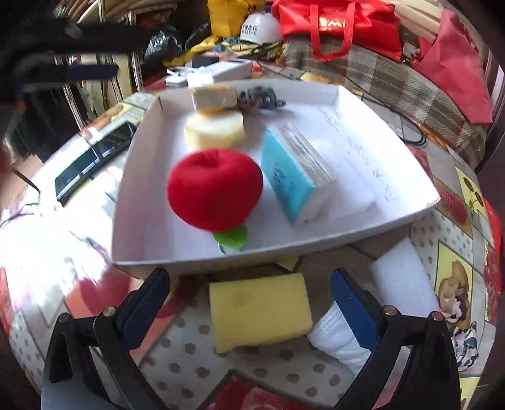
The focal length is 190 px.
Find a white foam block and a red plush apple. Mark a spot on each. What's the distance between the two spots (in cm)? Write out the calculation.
White foam block: at (401, 281), depth ≈ 11.4 cm
Red plush apple: at (215, 189), depth ≈ 11.5 cm
Offset in the image plane ≈ 15.7 cm
Depth offset = 11.5 − 11.4 = 0.1 cm
Total distance = √(offset in the image plane² + depth offset²) = √(15.7² + 0.1²) = 15.7 cm
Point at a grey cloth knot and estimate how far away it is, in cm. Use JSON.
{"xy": [260, 96], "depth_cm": 21.9}
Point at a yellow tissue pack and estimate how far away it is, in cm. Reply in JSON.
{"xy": [215, 96], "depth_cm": 18.8}
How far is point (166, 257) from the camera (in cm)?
13.9
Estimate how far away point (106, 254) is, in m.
0.14
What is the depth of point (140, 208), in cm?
15.2
